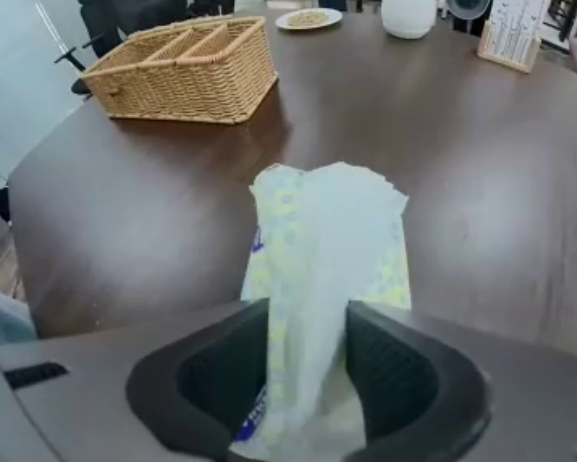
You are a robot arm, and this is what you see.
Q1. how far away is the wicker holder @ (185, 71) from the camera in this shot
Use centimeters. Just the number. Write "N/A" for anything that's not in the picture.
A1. 23.4

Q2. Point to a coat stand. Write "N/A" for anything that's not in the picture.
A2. N/A

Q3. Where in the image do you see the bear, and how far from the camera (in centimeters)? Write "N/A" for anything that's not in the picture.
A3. N/A

